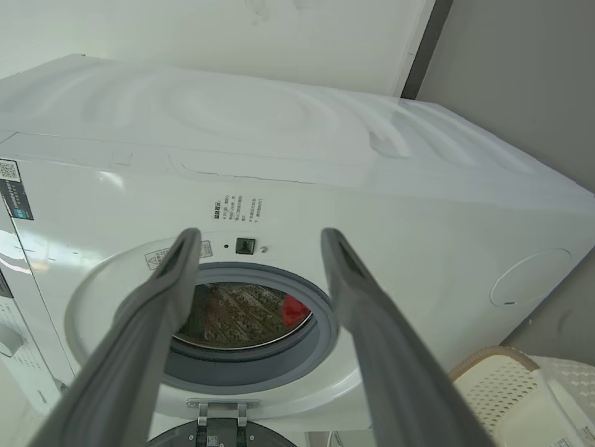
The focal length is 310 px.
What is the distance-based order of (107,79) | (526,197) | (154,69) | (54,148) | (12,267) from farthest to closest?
1. (154,69)
2. (107,79)
3. (526,197)
4. (12,267)
5. (54,148)

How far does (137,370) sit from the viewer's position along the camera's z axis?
60 mm

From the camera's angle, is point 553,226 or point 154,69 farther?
point 154,69

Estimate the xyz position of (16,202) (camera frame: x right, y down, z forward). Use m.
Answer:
(-0.275, -0.020, 0.264)

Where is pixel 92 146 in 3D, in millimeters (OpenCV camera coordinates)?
(-202, -77, 278)

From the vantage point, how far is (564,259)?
0.447 metres

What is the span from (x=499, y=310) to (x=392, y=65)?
651mm

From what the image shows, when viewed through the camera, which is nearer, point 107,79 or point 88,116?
point 88,116

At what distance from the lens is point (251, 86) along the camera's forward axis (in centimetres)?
63.4

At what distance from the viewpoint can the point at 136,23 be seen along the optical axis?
671 mm

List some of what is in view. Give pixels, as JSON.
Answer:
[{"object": "clothes", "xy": [294, 309]}]

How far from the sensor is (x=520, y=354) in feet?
1.315

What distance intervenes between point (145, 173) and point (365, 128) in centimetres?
37.1

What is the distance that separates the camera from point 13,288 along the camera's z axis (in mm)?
329

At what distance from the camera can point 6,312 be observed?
0.356 metres

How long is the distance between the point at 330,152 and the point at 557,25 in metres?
0.467

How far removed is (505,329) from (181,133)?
57.8 cm

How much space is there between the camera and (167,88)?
1.623 feet
